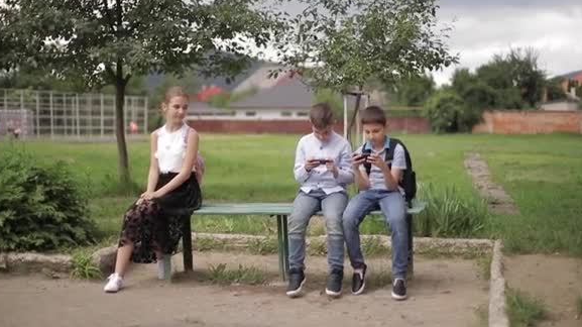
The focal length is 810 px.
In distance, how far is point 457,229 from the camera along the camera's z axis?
26.4ft

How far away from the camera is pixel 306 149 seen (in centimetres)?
617

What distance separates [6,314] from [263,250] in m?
2.80

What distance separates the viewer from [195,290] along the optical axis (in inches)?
246

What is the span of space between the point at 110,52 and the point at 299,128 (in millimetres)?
55992

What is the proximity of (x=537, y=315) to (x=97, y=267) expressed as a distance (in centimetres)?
353

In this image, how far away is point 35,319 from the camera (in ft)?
17.4

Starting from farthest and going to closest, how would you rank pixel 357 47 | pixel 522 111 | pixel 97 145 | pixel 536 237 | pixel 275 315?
pixel 522 111 > pixel 97 145 > pixel 357 47 > pixel 536 237 > pixel 275 315

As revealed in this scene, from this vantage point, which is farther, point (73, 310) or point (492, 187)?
point (492, 187)

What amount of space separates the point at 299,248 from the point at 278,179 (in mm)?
11415

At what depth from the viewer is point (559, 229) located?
27.5ft

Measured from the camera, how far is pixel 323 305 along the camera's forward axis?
568 centimetres

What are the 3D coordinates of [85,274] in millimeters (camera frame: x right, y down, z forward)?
(-1663, 892, 6576)

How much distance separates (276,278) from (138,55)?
16.8 ft

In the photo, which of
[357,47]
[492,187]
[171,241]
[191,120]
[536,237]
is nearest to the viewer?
[171,241]

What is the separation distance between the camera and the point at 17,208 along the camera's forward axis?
6.85 m

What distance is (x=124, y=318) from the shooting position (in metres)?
5.32

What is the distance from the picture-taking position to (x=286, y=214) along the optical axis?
624 centimetres

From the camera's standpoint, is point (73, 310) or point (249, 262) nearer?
point (73, 310)

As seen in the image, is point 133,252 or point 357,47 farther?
point 357,47

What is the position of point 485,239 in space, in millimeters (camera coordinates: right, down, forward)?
(1841, 720, 7677)

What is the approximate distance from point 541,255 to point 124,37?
22.2 feet

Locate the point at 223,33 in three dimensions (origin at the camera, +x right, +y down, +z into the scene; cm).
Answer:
(-99, -190, 1191)
